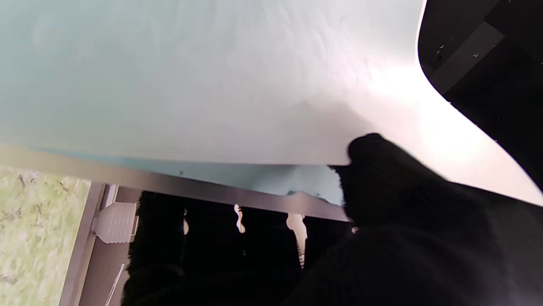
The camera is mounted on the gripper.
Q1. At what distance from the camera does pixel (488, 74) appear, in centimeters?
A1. 194.5

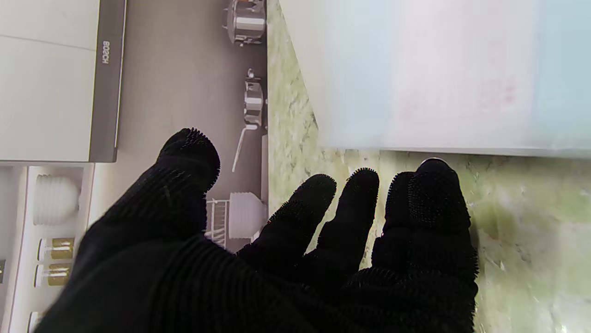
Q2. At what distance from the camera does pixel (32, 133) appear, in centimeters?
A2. 47.3

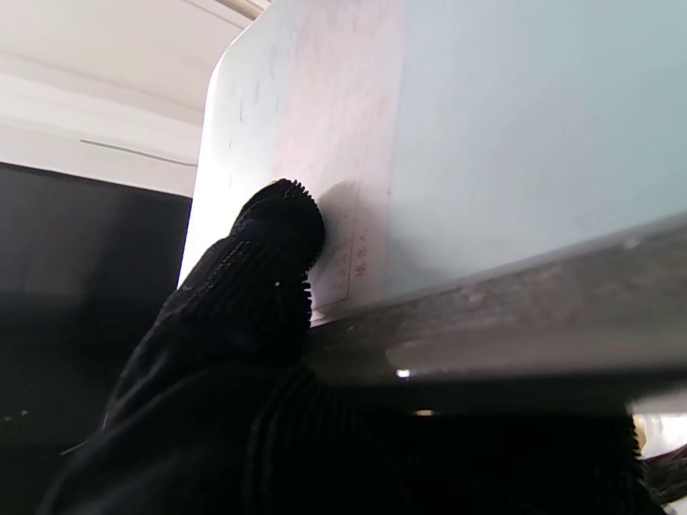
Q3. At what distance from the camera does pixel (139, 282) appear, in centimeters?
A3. 193.3

